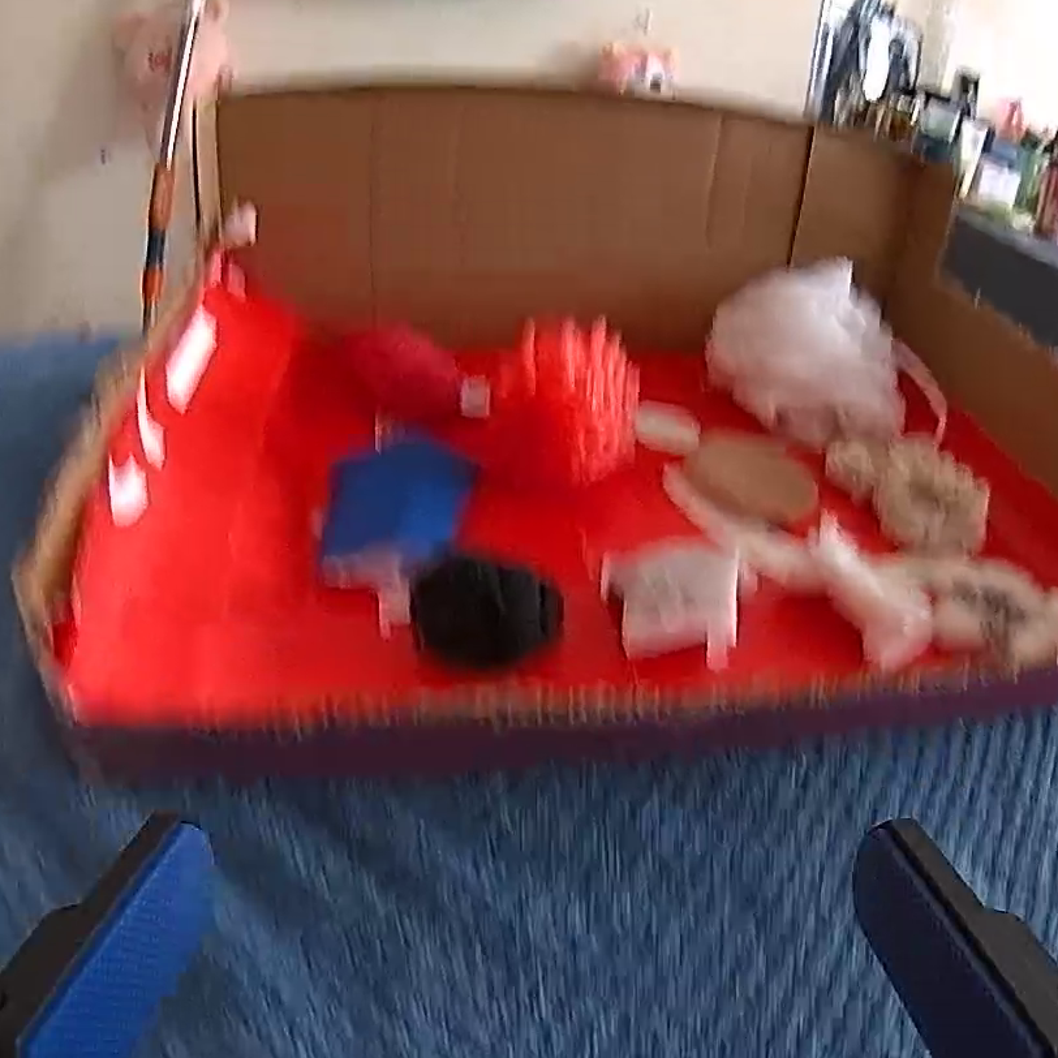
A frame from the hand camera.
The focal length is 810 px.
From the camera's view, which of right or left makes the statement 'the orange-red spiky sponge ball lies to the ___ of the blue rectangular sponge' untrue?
Left

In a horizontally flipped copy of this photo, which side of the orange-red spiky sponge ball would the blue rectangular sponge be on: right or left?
Right

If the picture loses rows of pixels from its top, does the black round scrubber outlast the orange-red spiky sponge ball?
Yes

